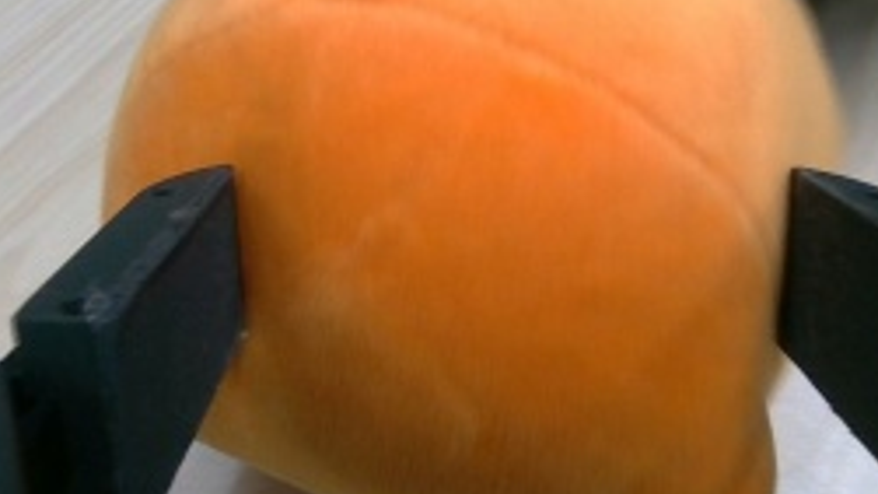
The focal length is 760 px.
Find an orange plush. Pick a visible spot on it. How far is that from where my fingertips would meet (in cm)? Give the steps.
Where the fingertips would meet: pixel (505, 212), depth ≈ 11.4 cm
Orange plush: pixel (484, 54), depth ≈ 8.5 cm
Ahead = object depth - fingertip depth = 8.5 - 11.4 = -2.9 cm
Right of the fingertips ≈ -0.5 cm
Down from the fingertips ≈ -1.9 cm
Total distance = √(ahead² + right² + down²) = √((-2.9)² + (-0.5)² + (-1.9)²) = 3.5 cm
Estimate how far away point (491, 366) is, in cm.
8.9
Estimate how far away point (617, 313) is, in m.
0.086
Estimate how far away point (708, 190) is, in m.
0.087
